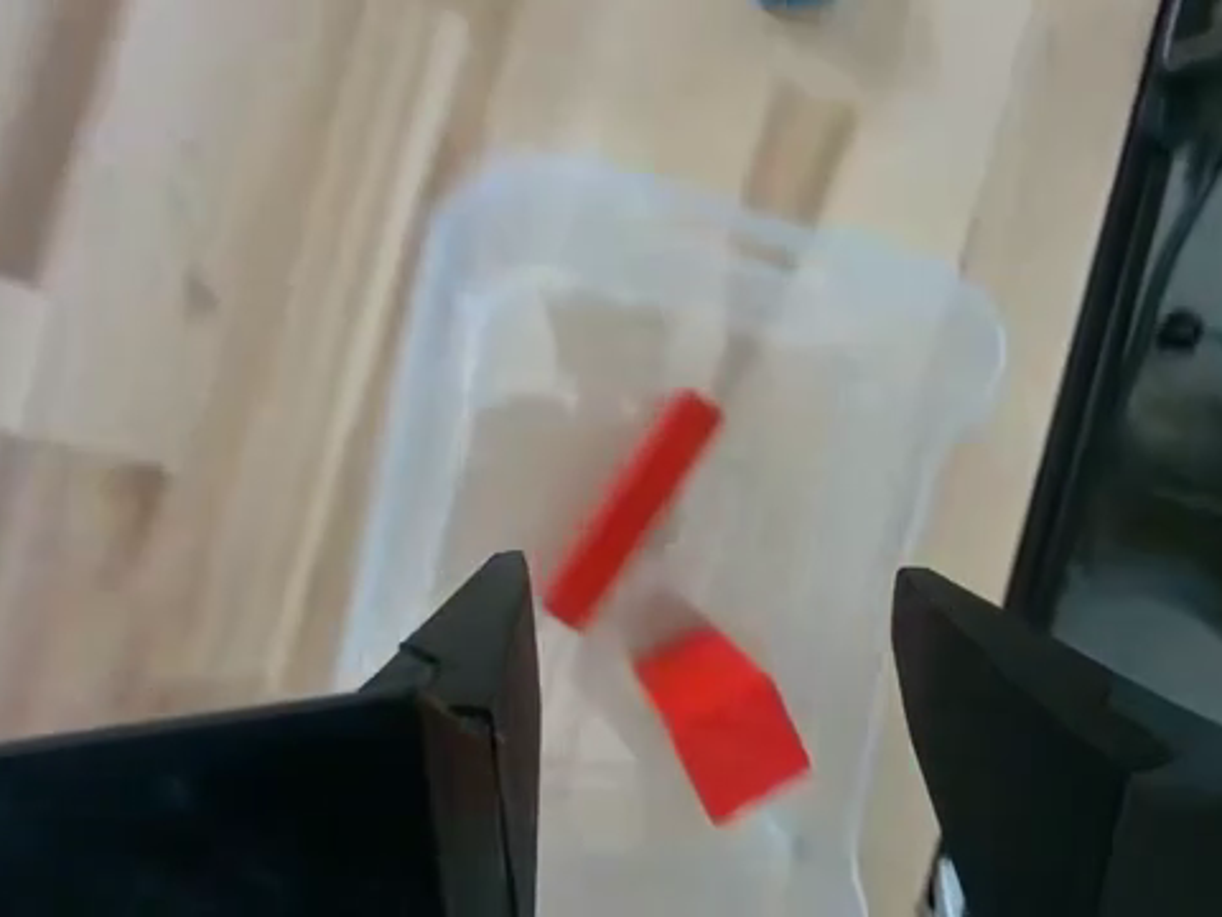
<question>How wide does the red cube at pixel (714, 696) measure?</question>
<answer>1.2 inches or so.</answer>
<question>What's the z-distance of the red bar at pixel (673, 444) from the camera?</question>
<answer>Estimated at 9.5 inches.</answer>
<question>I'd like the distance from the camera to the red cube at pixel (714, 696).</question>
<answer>Approximately 8.5 inches.</answer>
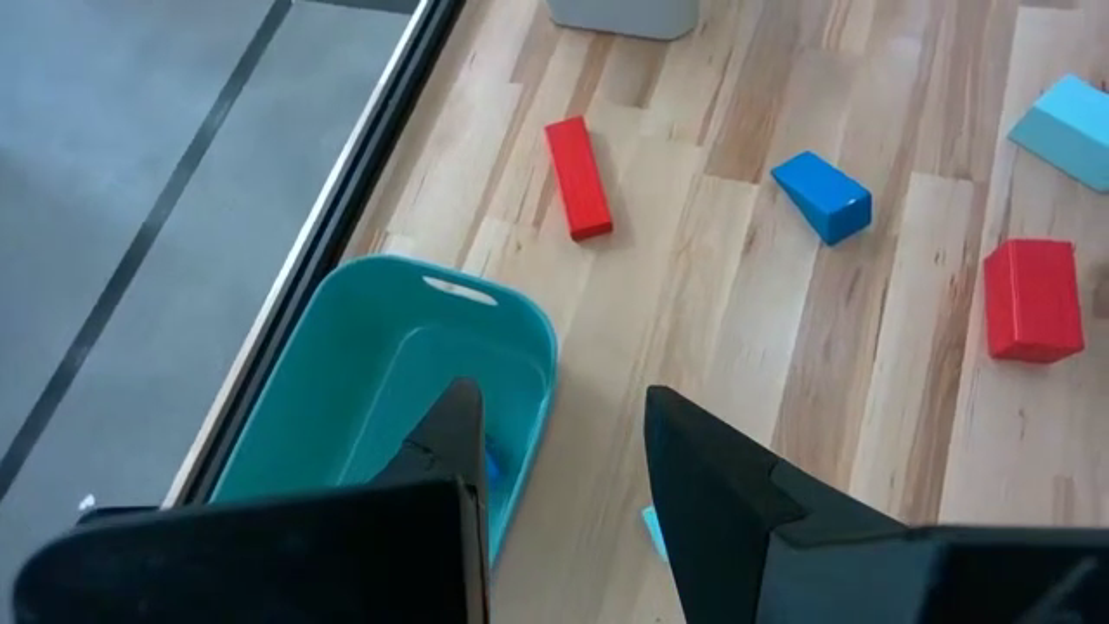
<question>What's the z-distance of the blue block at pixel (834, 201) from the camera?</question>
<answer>Estimated at 13.3 inches.</answer>
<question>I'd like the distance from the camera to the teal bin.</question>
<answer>Approximately 14.8 inches.</answer>
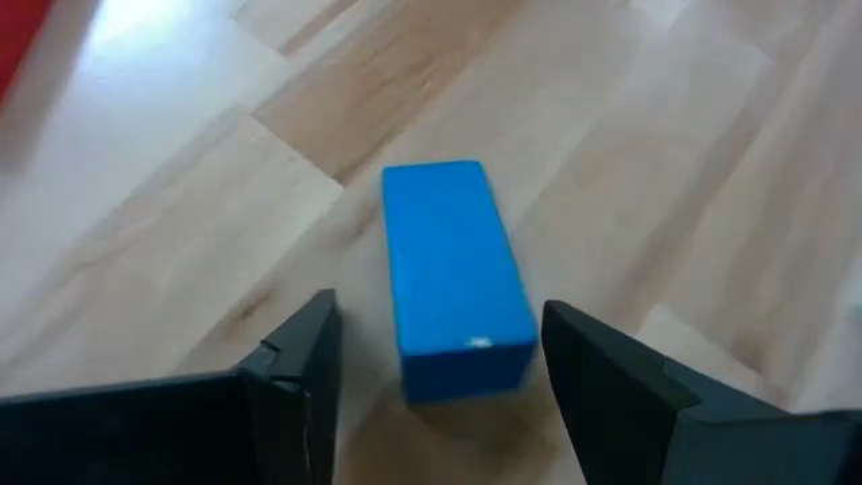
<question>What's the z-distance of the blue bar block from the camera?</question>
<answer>Estimated at 3.6 inches.</answer>
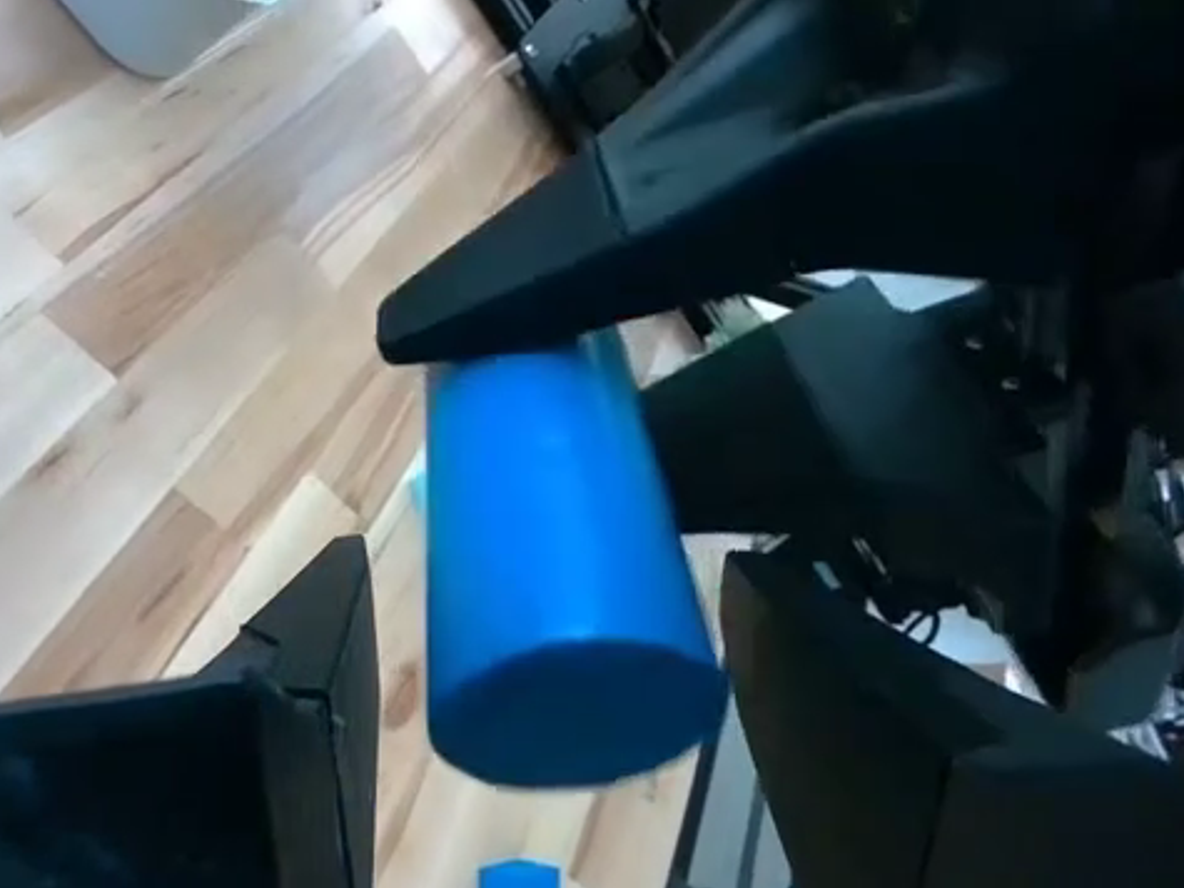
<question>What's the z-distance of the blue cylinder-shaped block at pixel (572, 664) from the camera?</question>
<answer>Estimated at 2.9 inches.</answer>
